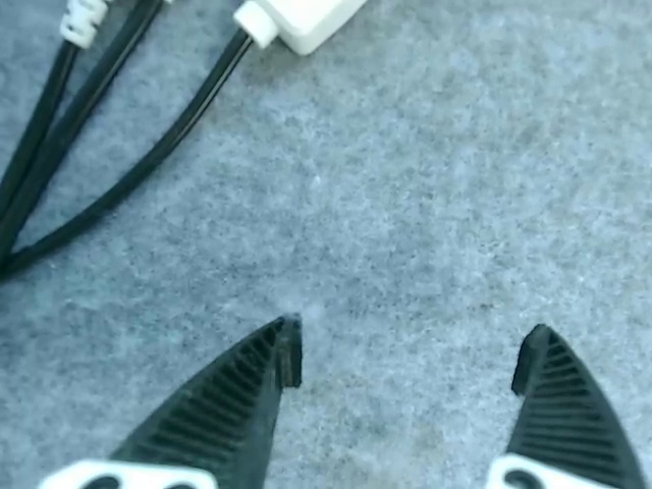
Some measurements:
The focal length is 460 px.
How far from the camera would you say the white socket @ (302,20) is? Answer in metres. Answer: 0.119
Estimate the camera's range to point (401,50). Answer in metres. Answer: 0.138
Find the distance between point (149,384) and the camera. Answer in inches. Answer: 5.2
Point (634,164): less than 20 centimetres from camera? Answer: Yes.
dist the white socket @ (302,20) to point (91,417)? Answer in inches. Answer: 4.8
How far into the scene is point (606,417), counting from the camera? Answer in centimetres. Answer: 8.6
